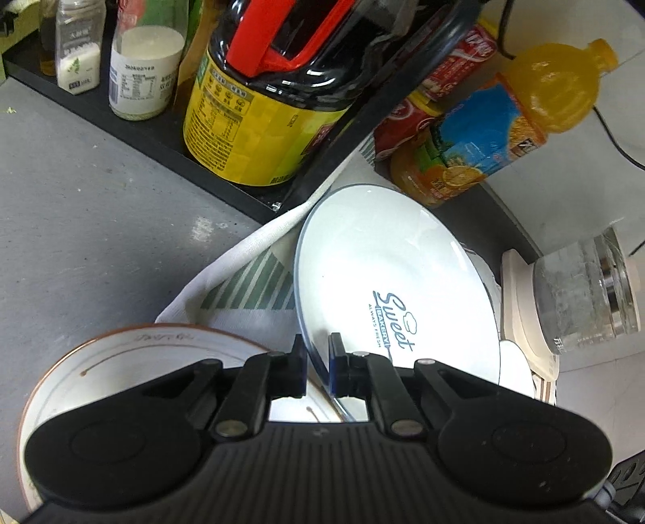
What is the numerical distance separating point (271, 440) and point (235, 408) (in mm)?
16

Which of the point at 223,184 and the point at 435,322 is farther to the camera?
the point at 435,322

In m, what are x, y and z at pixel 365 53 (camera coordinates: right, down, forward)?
(0.021, -0.103, 0.116)

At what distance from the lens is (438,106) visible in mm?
234

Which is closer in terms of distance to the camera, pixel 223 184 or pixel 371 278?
pixel 223 184

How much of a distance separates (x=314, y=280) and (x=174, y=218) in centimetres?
10.4

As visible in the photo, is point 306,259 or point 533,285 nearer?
point 306,259

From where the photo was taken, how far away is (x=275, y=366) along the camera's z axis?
0.103 m

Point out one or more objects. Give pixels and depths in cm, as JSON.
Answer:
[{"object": "grey table", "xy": [81, 210], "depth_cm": 15.0}, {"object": "yellow label", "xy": [258, 133], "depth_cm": 14.4}, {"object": "black shelf", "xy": [169, 141], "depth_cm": 17.8}]

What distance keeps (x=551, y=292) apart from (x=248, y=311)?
352mm

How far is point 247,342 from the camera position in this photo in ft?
0.498

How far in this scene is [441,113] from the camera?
0.240 m

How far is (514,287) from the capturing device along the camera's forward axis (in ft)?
1.133

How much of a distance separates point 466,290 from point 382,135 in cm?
16.5

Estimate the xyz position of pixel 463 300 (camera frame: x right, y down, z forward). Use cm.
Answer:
(12.0, 2.6, 23.3)

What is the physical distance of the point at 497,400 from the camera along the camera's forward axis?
6.3 centimetres

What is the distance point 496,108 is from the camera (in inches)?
7.66

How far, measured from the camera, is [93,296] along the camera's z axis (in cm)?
14.2
